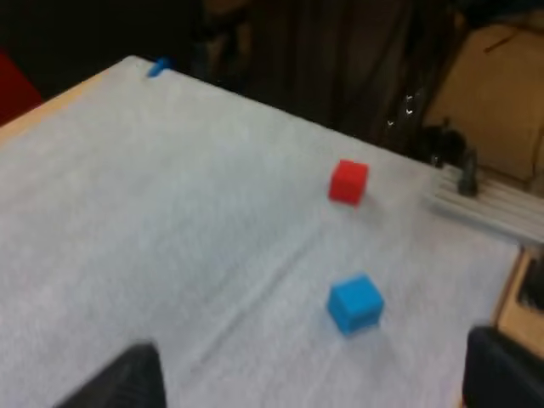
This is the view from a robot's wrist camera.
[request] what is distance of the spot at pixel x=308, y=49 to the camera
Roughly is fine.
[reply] 155 centimetres
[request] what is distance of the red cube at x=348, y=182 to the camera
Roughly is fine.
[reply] 65 centimetres
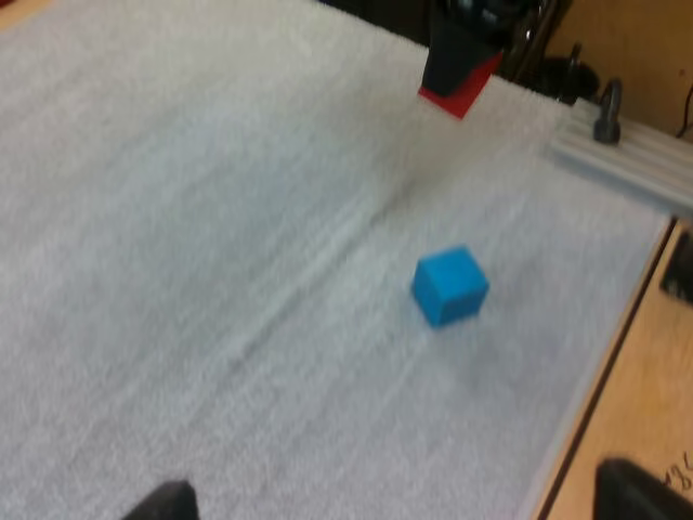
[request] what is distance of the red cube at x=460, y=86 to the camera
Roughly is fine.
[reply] 44 centimetres
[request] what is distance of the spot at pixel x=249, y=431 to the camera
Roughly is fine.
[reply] 44 centimetres
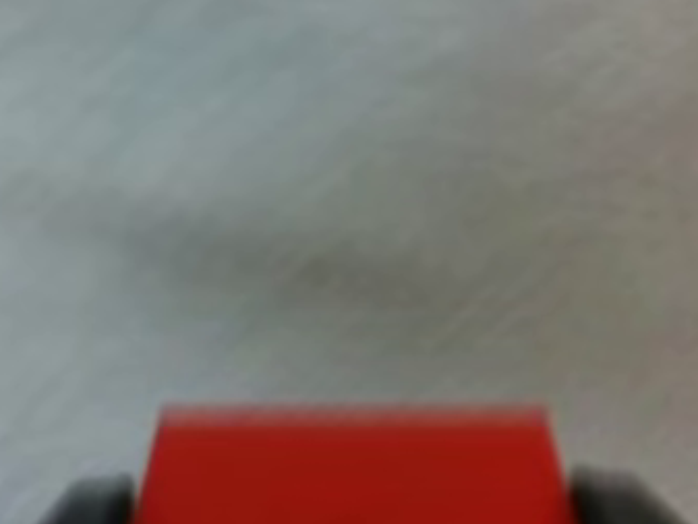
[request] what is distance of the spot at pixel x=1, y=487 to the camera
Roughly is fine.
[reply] 25 centimetres
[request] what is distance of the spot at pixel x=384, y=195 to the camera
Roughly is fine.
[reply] 24 centimetres
